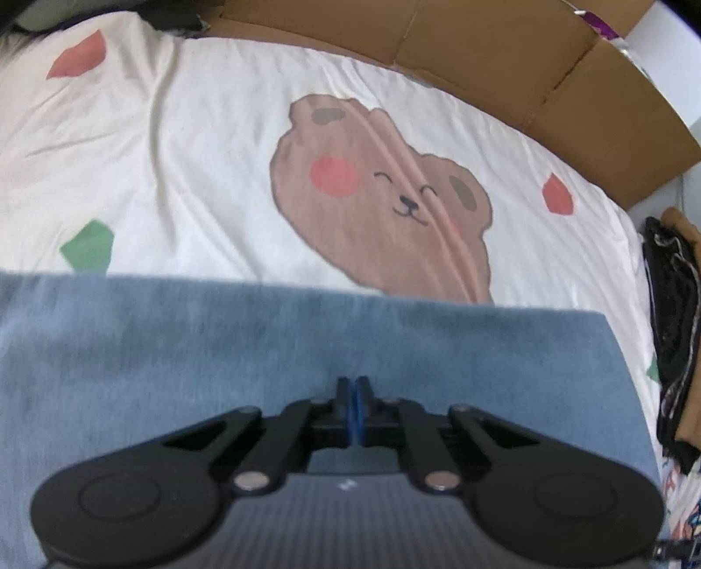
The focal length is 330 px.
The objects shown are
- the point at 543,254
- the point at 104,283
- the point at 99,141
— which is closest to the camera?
the point at 104,283

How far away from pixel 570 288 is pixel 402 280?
7.63 inches

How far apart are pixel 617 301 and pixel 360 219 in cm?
32.6

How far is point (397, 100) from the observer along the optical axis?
12.11 inches

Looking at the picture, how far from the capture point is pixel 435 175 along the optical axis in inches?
10.53

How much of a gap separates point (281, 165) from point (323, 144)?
4.5cm

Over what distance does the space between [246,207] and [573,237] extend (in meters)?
0.35

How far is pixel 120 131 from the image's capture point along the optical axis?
0.642 ft

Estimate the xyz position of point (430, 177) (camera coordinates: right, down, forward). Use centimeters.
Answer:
(7.2, -11.3, 26.4)

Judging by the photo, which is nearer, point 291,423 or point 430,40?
point 291,423

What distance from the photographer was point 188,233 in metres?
0.18

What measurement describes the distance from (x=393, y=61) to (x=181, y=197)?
36.5cm

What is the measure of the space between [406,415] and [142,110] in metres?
0.31

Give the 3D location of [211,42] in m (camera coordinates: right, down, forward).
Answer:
(-0.169, -0.325, 0.273)

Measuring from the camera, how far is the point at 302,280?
0.634 ft

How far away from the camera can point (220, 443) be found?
0.07m

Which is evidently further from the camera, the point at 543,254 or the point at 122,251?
the point at 543,254

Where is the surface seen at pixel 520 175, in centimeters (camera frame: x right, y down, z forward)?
(19.9, -15.2, 31.9)

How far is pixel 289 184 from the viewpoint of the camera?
0.22 metres

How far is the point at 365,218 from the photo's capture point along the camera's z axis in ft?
0.74

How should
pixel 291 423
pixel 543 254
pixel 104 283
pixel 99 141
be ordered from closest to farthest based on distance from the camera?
pixel 291 423 → pixel 104 283 → pixel 99 141 → pixel 543 254

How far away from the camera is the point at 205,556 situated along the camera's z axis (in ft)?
0.12

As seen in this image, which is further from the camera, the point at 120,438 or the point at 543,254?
the point at 543,254
